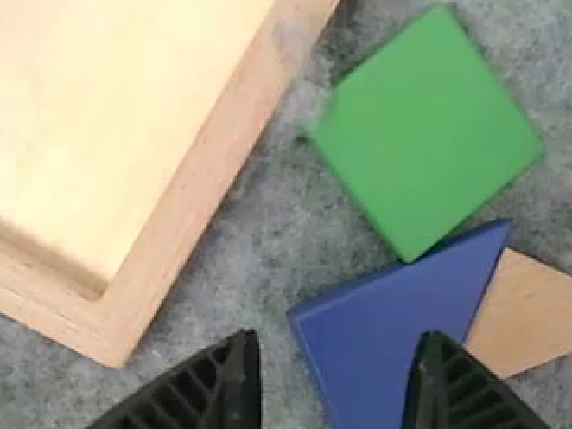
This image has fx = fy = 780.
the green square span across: 35 mm
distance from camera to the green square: 151 mm
